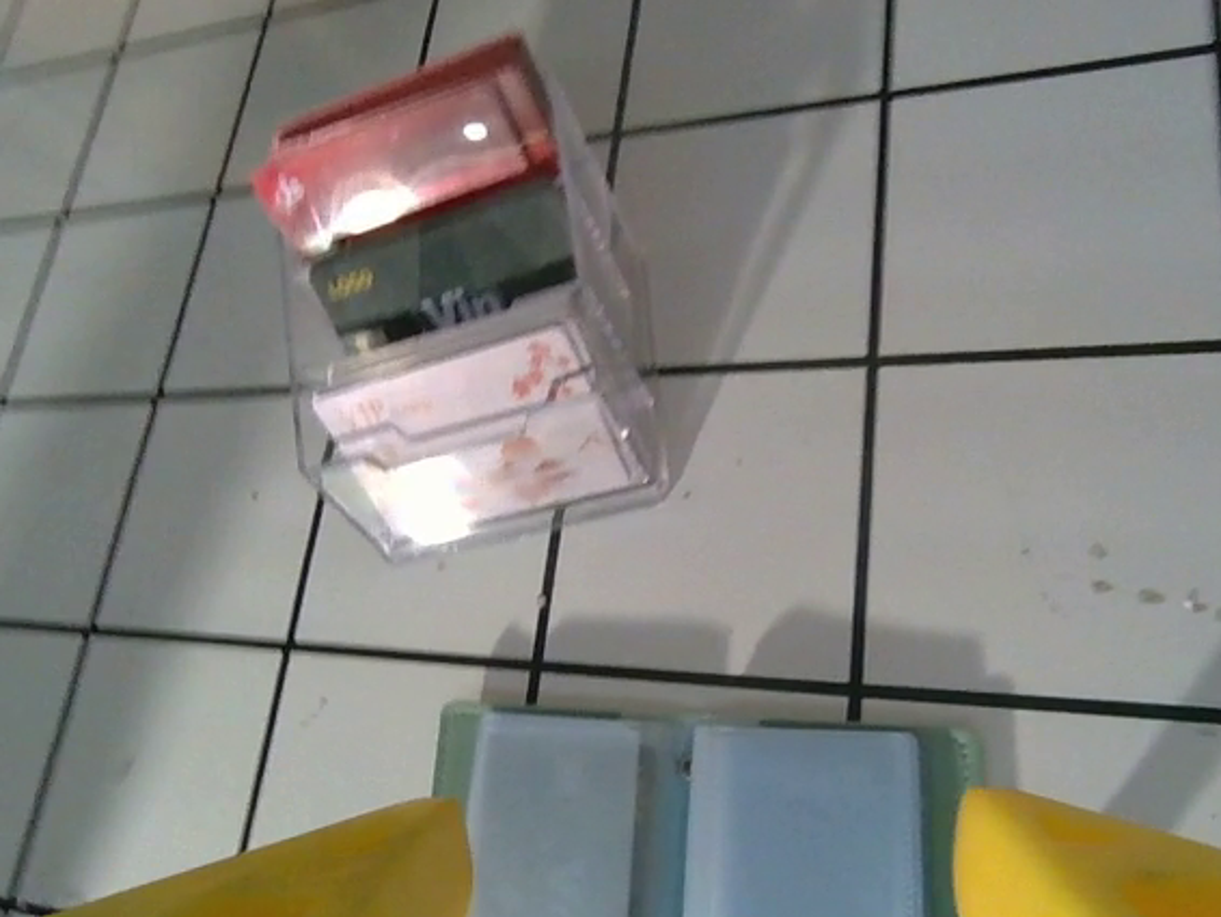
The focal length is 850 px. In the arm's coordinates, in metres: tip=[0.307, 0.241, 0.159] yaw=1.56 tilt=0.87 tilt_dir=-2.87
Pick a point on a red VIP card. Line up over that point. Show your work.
Red VIP card: at (454, 130)
Where the gripper would land: (877, 840)
Error right in the image: about -0.095 m
Error up in the image: about 0.195 m
Image right, in the arm's axes = (cos(yaw), sin(yaw)) = (cos(1.56), sin(1.56)) = (0.011, 1.000)
Image up, in the arm's axes = (-sin(yaw), cos(yaw)) = (-1.000, 0.011)
Move = error right * image right + error up * image up = -0.095 * (0.011, 1.000) + 0.195 * (-1.000, 0.011) = (-0.196, -0.093) m
Target = tip + move = (0.307, 0.241) + (-0.196, -0.093) = (0.111, 0.148) m
Distance to move = sqrt((-0.196)^2 + (-0.093)^2) = 0.217 m
Lined up before moving (within 0.02 m)? 0.217 >= 0.02, so no
